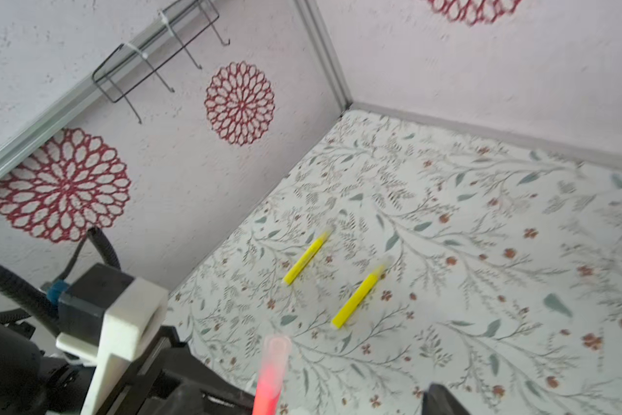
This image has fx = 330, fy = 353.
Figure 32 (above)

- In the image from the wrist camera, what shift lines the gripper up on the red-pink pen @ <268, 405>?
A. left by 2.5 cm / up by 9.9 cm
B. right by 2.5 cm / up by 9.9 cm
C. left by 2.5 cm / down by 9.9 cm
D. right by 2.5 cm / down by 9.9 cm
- C.
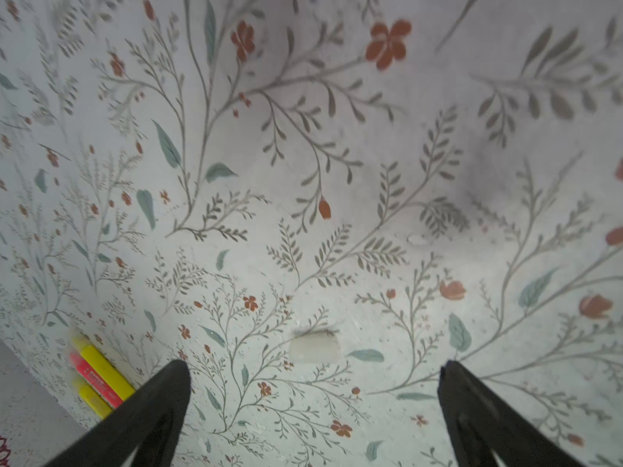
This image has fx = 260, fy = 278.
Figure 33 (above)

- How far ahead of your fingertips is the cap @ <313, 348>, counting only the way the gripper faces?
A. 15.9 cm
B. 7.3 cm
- B.
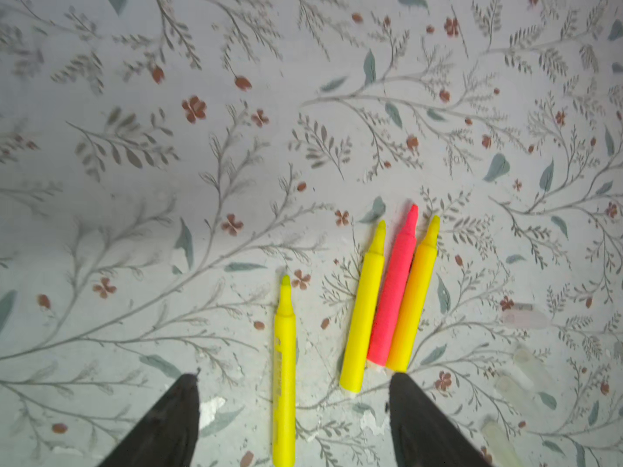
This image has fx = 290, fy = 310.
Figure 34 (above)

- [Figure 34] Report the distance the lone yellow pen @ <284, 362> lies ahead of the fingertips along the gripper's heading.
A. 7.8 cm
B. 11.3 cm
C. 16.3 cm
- A.
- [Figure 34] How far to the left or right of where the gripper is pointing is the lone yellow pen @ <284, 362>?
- left by 0.6 cm
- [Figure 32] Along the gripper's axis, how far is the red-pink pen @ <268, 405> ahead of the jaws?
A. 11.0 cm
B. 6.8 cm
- B.
